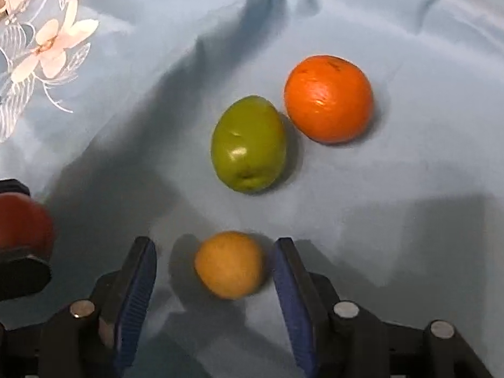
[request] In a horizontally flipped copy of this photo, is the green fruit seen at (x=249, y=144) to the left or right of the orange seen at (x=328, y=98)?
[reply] right
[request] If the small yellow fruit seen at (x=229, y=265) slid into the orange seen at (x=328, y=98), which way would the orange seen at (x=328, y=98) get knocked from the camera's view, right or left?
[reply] right
